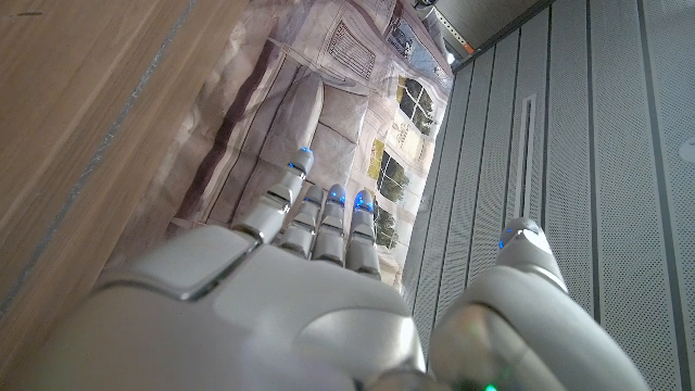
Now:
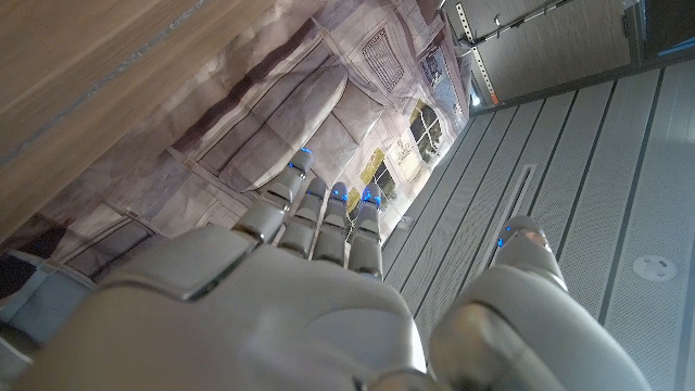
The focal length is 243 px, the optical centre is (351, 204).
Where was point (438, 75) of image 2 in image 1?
[409, 45]
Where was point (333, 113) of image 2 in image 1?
[321, 122]
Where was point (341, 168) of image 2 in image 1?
[347, 174]
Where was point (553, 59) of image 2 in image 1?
out of view
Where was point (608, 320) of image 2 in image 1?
[675, 221]
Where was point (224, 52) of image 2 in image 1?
[196, 105]
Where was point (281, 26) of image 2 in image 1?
[243, 58]
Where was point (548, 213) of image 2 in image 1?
[565, 131]
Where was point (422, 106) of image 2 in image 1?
[405, 81]
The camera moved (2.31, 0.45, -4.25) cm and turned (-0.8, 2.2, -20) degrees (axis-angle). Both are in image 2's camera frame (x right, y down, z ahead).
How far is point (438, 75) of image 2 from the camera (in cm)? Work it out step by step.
Same point in image 1: (409, 45)
Lens distortion: small, but non-square pixels can throw off triangulation
Depth ~ 113.7 cm
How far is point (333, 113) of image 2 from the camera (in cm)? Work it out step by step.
Same point in image 1: (321, 122)
Lens distortion: small, but non-square pixels can throw off triangulation
Depth ~ 79.4 cm
